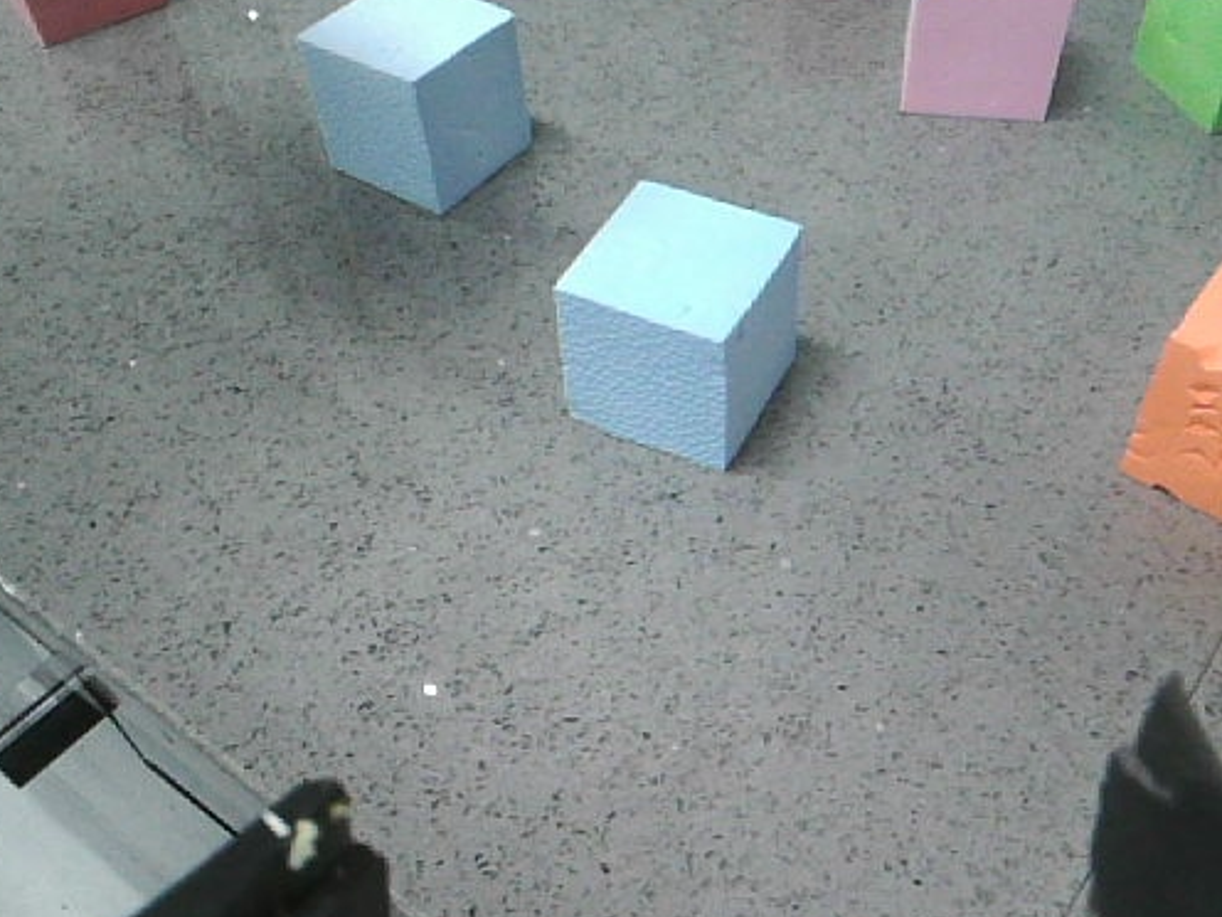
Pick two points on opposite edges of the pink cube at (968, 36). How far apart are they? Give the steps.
Physical size ≈ 6.3 cm
Endpoints: (909, 32), (1064, 43)
Size in the image = √((1064 - 909)² + (43 - 32)²) = 155 px
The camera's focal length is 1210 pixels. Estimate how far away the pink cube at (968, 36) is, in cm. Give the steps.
Distance = focal length · physical size / size in the image = 1210 · 6.3 / 155 = 49.2 cm
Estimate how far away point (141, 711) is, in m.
0.362
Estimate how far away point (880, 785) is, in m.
0.333
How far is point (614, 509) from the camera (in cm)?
39.5
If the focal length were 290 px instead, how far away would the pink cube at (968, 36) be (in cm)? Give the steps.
Distance = focal length · physical size / size in the image = 290 · 6.3 / 155 = 11.8 cm
